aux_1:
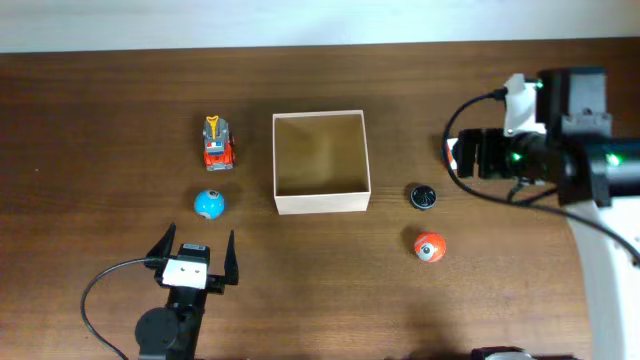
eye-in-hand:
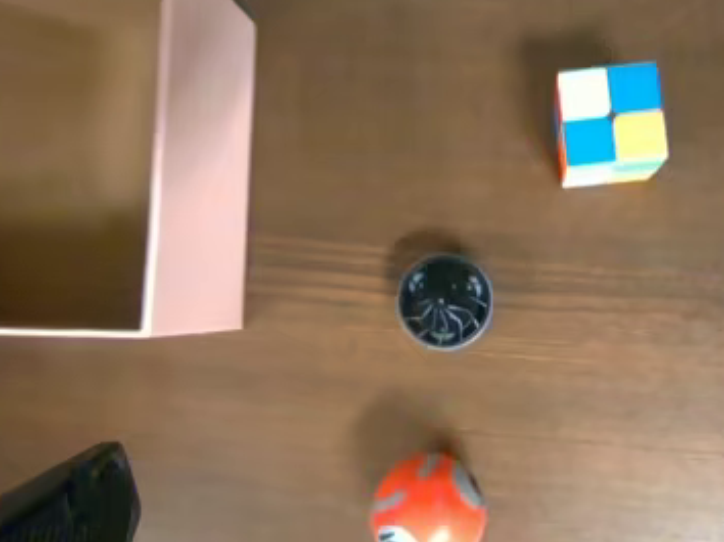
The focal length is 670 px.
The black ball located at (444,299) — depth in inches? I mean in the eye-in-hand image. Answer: 14.2 inches, roughly.
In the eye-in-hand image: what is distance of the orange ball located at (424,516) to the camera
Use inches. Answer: About 12.4 inches from the camera.
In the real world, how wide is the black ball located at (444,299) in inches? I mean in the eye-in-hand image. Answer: Around 2.0 inches, I'd say.
